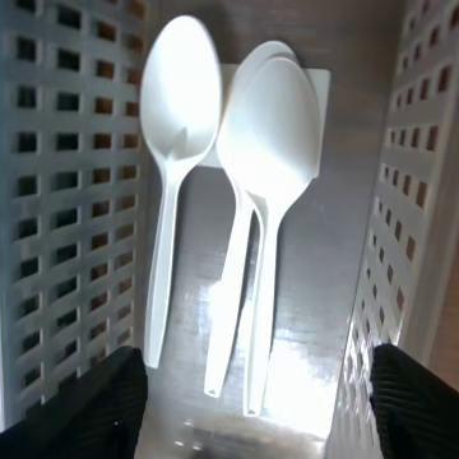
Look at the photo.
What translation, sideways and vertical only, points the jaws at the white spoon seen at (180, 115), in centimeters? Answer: left by 3.2 cm; up by 4.1 cm
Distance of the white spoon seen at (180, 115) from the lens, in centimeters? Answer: approx. 18.0 cm
